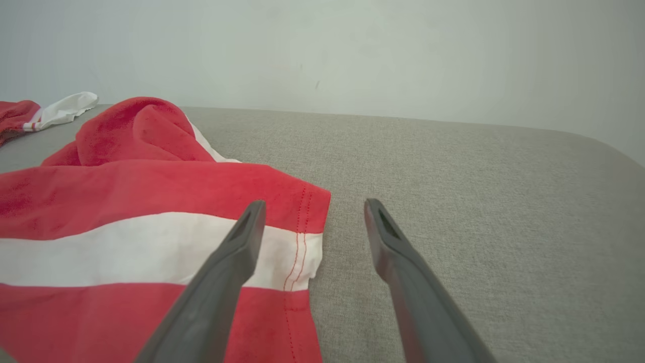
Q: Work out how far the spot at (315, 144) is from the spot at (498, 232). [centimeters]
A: Best guess: 20.2 centimeters.
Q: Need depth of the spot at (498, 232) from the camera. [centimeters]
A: About 19.6 centimeters.
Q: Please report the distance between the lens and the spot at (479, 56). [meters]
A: Its depth is about 0.445 meters.
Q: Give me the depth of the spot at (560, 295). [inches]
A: 6.2 inches from the camera.
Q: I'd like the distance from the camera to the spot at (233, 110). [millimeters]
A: I'd say 408 millimeters.
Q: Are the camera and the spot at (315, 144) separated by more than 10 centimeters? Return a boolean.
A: True
